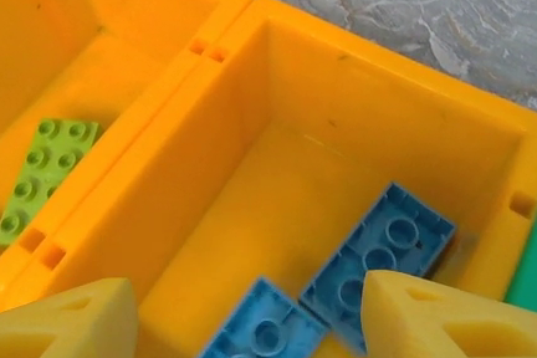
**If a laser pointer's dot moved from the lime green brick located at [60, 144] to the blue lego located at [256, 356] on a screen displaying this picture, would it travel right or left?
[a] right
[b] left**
a

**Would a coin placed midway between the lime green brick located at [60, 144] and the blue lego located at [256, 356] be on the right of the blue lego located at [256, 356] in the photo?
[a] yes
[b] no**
b

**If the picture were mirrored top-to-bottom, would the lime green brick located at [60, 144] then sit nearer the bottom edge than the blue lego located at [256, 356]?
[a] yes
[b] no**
a

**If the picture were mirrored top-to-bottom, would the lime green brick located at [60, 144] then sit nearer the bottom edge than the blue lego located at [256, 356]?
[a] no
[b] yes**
b

